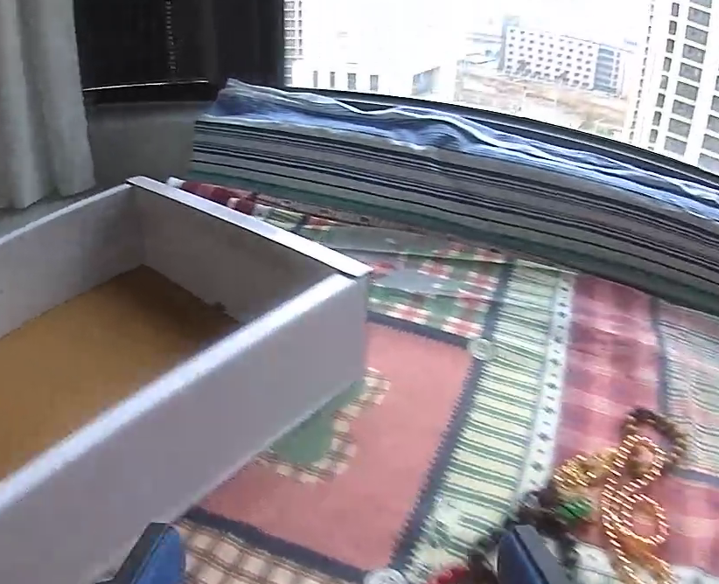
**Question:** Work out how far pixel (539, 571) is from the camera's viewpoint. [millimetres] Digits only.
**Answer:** 85

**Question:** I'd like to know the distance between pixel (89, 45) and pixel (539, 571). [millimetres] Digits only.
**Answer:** 1116

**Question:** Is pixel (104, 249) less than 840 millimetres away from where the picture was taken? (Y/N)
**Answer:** Y

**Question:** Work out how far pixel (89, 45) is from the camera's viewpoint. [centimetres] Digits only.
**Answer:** 88.3

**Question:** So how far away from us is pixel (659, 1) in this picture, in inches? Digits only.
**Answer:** 22.2

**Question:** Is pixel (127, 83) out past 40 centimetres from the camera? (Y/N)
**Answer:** Y

